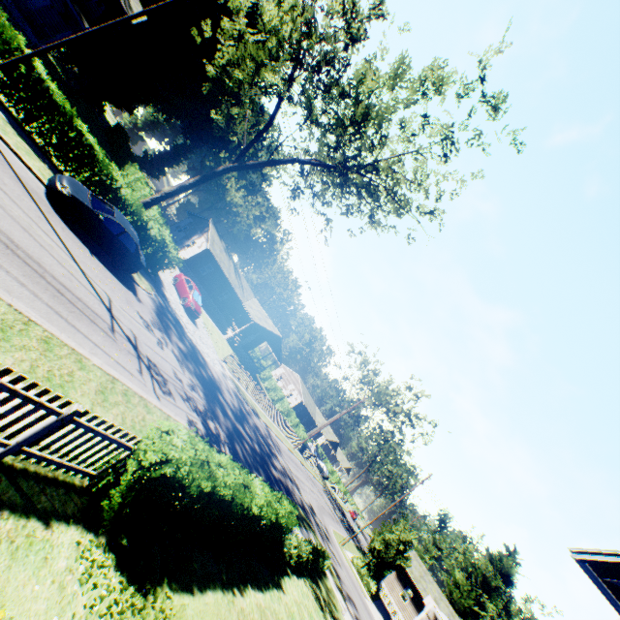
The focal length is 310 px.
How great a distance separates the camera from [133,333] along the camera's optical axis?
12.4 meters

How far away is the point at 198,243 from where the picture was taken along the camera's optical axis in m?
39.3

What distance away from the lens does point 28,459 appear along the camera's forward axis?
4992 millimetres

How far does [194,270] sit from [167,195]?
19875 mm

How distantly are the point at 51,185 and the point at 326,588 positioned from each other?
24037mm

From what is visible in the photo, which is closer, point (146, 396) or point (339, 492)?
point (146, 396)

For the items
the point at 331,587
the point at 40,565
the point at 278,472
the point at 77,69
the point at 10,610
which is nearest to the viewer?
the point at 10,610

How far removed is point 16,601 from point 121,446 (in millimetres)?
2206

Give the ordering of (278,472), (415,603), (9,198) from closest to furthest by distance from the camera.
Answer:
(9,198) → (278,472) → (415,603)

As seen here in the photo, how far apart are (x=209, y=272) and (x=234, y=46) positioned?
33.4 m

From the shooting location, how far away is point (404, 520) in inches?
1261

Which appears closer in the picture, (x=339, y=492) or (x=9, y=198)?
(x=9, y=198)

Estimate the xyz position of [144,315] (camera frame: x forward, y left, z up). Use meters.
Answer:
(15.12, 8.05, -0.26)

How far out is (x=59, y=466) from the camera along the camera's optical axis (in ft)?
17.5

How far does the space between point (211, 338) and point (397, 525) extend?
87.6 ft

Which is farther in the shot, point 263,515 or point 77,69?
point 77,69

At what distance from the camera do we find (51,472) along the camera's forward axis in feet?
17.6

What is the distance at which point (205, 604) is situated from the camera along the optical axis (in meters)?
7.13

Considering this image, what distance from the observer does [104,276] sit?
42.7 ft

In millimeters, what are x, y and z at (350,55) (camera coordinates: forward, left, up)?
(17766, -2304, 14573)

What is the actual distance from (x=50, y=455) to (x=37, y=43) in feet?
100

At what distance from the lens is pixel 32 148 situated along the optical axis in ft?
44.3

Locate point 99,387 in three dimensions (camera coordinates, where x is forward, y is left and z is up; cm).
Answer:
(792, 538, -199)
